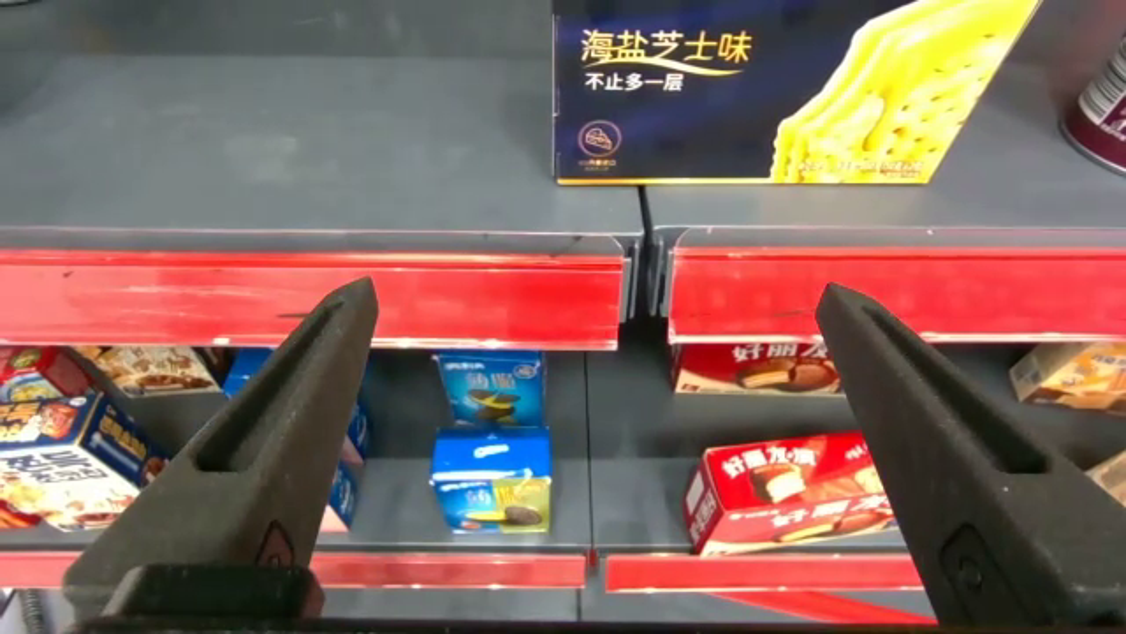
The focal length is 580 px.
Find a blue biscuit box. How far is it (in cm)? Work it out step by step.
Position in the image: (489, 377)
Edges: (446, 389), (544, 389)
Apparent span = 544 - 446 = 98 px
Actual span ≈ 9.2 cm
Depth = focal length * actual span / apparent span = 580 * 9.2 / 98 = 54.4 cm
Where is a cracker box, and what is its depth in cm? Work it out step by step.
Position in the image: (722, 90)
Edges: (555, 92), (980, 92)
Apparent span = 980 - 555 = 425 px
Actual span ≈ 15.9 cm
Depth = focal length * actual span / apparent span = 580 * 15.9 / 425 = 21.7 cm
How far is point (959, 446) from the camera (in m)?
0.080
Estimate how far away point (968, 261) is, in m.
0.229
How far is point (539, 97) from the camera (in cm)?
28.9
